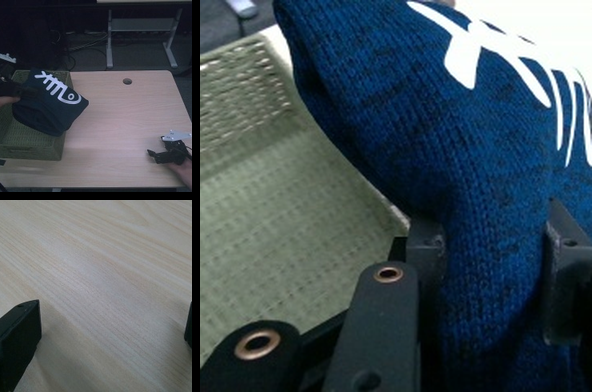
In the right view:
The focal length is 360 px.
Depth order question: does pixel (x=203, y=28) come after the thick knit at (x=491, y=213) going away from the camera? Yes
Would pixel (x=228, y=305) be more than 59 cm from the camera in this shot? No
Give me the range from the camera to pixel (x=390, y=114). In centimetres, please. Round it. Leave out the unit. 9
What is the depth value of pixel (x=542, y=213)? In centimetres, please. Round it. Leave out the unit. 8
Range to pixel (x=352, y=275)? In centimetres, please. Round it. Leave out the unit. 38
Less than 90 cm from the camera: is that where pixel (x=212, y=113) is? Yes
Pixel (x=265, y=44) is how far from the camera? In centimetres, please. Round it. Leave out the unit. 36
